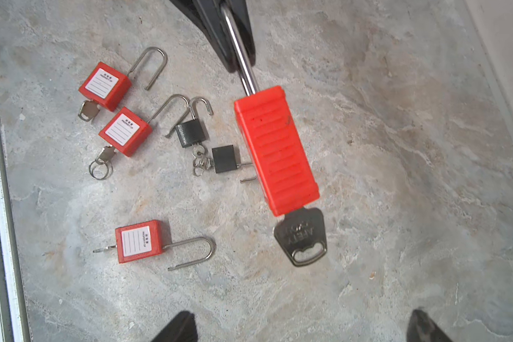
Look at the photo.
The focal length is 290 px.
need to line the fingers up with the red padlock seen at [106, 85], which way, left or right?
The red padlock seen at [106, 85]? left.

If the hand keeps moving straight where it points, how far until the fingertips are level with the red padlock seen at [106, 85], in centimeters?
30.9 centimetres ahead.

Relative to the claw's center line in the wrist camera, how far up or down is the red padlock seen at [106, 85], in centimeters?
Moving 0.8 centimetres up aligns it.

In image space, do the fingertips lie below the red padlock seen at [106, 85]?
Yes.

